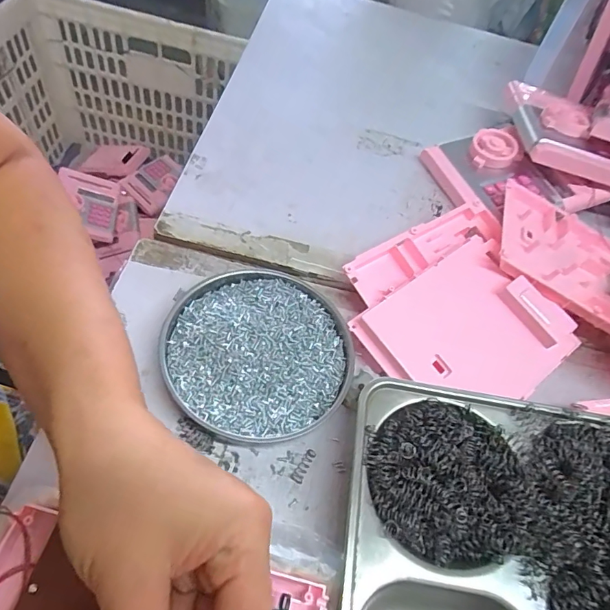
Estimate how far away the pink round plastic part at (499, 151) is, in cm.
49.6
